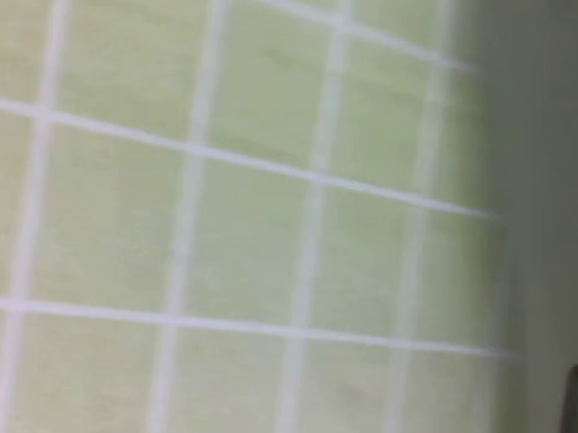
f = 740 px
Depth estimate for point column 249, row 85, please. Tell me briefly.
That's 22.8 cm.
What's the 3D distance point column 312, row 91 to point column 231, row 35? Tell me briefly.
It's about 3.2 cm.
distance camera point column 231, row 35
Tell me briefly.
Its depth is about 22.5 cm.
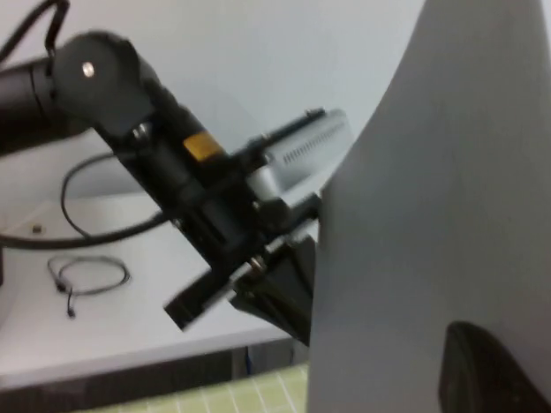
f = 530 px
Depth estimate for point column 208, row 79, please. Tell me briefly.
That's 91.8 cm.
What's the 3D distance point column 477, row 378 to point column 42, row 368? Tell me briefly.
It's about 77.0 cm.
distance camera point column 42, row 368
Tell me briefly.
Its depth is about 74.1 cm.
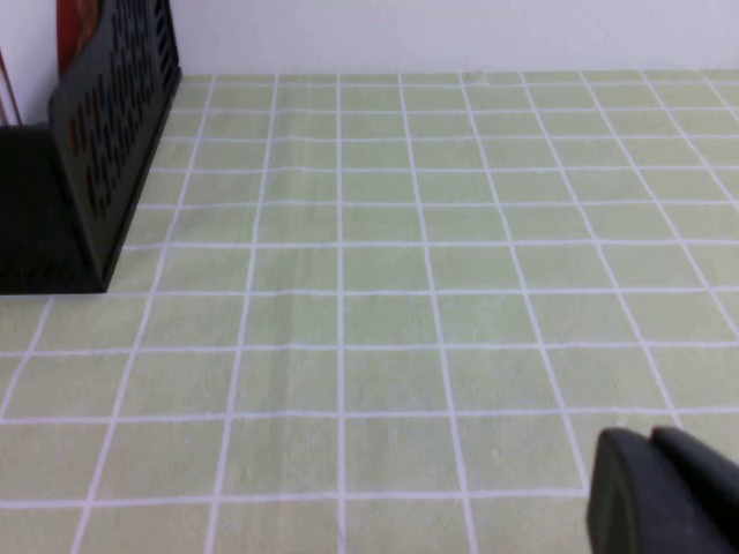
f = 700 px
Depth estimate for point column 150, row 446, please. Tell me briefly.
That's 29.2 cm.
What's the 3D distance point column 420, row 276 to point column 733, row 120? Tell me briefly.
It's about 30.9 cm.
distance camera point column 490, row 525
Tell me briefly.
Its depth is about 27.0 cm.
